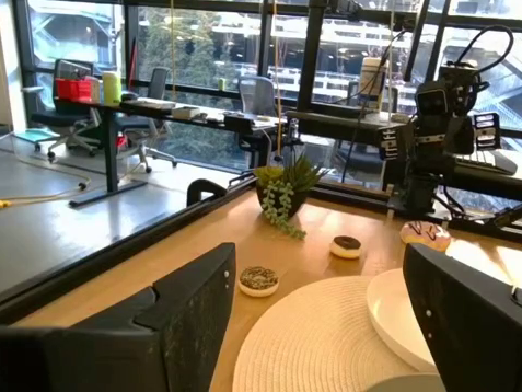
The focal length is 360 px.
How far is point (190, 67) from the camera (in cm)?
398.3
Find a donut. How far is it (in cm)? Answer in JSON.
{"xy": [345, 248], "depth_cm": 54.6}
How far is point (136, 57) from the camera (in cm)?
418.7
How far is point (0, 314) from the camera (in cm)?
32.6
